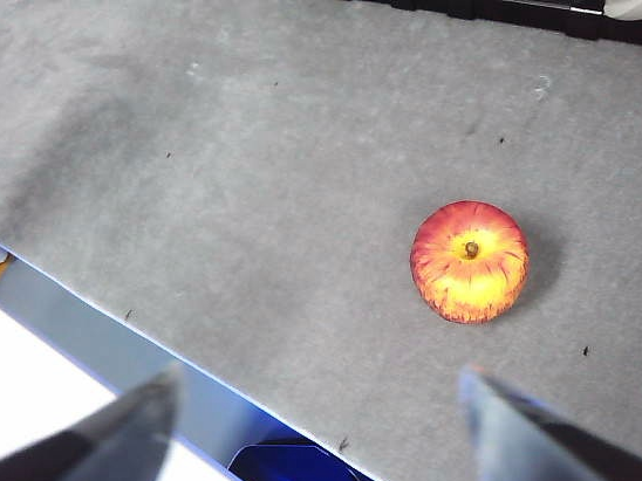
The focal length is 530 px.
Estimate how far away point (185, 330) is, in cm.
42.4
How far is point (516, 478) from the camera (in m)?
0.10
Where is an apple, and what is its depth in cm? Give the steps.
Position in the image: (470, 251)
Edge pixels: (469, 200), (469, 322)
Apparent span = 322 - 200 = 122 px
Real span: about 7.3 cm
Depth = focal length * real span / apparent span = 530 * 7.3 / 122 = 31.7 cm
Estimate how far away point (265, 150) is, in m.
0.47
